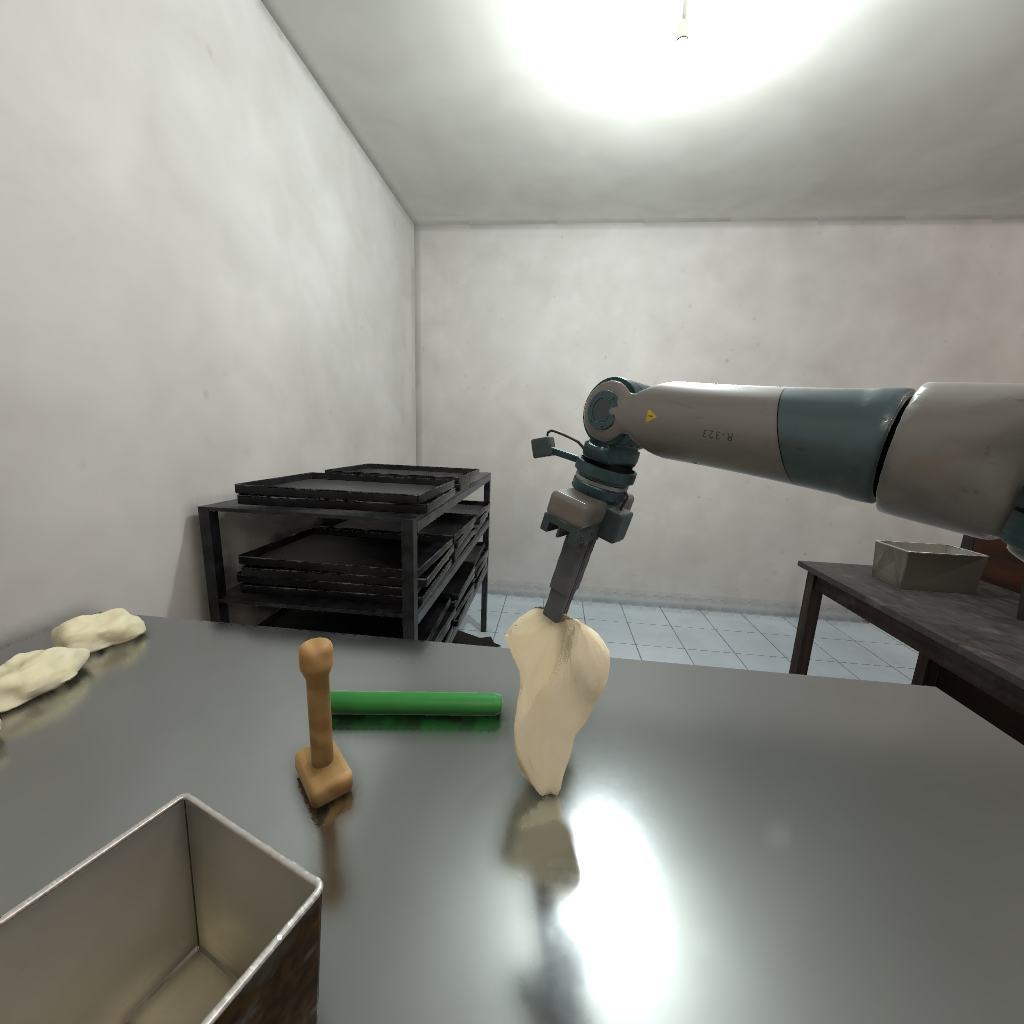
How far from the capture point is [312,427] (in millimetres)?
1806

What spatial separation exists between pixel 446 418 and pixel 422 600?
6.856 feet

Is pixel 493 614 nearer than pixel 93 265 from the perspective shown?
No

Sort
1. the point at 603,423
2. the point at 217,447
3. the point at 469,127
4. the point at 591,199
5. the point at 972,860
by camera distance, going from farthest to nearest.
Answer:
the point at 591,199, the point at 469,127, the point at 217,447, the point at 972,860, the point at 603,423

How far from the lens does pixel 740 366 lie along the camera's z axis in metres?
2.813

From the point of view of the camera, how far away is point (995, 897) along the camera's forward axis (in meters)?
0.420

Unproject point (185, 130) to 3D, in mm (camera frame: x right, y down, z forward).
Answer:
(-911, -1064, 1136)

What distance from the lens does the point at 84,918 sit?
0.284m

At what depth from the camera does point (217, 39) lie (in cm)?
122.0

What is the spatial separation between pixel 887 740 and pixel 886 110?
2.542 m

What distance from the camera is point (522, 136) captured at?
6.443ft

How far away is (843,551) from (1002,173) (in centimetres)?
221.5

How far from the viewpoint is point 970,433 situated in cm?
21.7

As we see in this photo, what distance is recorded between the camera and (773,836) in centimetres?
47.6

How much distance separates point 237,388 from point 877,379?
3.681m

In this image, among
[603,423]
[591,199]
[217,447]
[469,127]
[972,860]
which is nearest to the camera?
[603,423]

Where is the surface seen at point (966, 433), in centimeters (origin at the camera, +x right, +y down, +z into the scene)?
(24.4, -4.2, 21.8)

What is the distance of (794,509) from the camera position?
9.687ft

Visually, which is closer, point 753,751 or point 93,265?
point 753,751

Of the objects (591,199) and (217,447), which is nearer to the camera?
(217,447)

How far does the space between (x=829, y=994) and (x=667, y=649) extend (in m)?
2.365

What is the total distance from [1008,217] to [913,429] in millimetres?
4003

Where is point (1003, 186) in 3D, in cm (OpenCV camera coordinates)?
(265.5, -175.9, 219.9)
